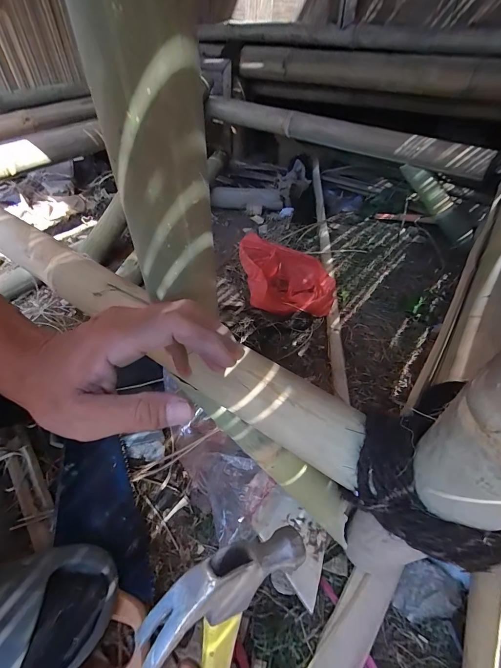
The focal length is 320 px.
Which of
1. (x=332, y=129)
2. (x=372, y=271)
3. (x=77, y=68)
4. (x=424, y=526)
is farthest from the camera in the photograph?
(x=77, y=68)

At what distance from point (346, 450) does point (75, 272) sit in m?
0.368

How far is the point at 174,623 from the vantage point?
160 mm

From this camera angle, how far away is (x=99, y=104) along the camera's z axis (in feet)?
0.581

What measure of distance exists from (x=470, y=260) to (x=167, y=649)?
21.82 inches

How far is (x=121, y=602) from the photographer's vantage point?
36.2 cm

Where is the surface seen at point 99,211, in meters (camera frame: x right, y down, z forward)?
(-0.557, -0.451, 1.164)

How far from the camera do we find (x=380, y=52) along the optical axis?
3.298 ft

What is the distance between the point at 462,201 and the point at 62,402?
4.102 ft

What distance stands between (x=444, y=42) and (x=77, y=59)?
1097mm

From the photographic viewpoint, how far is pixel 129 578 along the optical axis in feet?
1.245

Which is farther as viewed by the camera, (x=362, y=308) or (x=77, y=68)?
(x=77, y=68)

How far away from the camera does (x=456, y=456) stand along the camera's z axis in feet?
0.595

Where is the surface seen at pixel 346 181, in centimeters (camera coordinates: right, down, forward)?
(37.0, -58.7, 121.7)

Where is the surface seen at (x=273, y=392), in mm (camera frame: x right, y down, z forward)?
(20, 51, 278)

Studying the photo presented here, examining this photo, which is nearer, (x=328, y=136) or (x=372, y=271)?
(x=372, y=271)

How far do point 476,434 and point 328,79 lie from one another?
1.361 metres

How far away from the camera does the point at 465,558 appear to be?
0.205 metres

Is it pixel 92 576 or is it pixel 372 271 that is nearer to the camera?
pixel 92 576

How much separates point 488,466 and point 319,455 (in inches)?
4.77

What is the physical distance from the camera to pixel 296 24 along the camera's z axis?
105.5 centimetres

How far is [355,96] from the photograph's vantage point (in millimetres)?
1119

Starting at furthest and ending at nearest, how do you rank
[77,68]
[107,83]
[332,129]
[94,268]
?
[77,68], [332,129], [94,268], [107,83]
